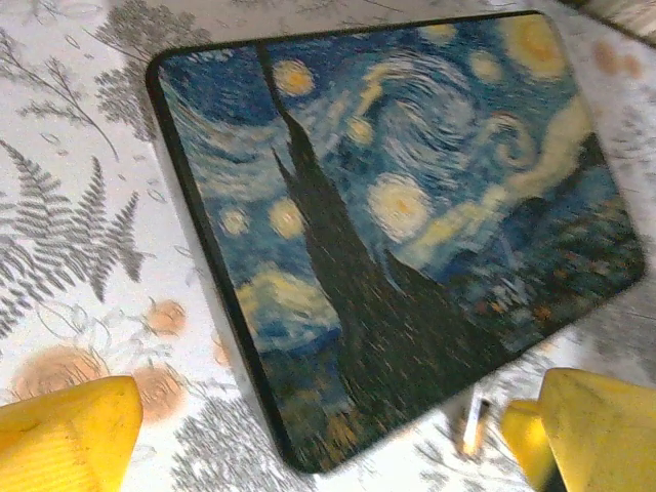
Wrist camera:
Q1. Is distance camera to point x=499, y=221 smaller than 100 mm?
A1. no

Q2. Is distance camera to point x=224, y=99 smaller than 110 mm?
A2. no

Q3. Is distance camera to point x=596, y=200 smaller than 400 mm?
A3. yes

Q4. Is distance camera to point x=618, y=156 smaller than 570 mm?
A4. yes

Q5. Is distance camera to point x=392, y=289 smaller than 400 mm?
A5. yes

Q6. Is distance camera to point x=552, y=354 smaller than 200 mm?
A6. no

